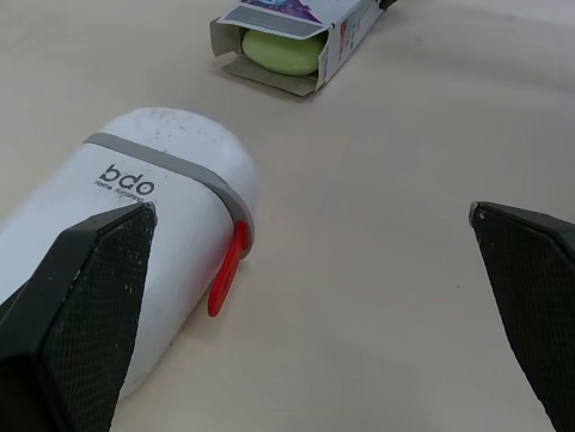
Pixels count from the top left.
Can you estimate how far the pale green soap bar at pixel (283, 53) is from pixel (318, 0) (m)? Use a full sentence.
Between pixel (318, 0) and the pale green soap bar at pixel (283, 53), the distance is 0.038 m.
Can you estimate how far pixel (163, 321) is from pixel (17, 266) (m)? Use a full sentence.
Between pixel (17, 266) and pixel (163, 321), the distance is 0.043 m.
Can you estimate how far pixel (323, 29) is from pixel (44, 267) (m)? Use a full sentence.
Between pixel (44, 267) and pixel (323, 29), the distance is 0.205 m.
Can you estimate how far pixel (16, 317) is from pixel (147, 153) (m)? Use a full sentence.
Between pixel (147, 153) and pixel (16, 317), the distance is 0.104 m.
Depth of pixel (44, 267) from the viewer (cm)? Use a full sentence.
The camera is separated from pixel (44, 267) by 6.8 cm.
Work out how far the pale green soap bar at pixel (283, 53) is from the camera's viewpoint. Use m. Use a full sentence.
The range from the camera to the pale green soap bar at pixel (283, 53) is 0.247 m.
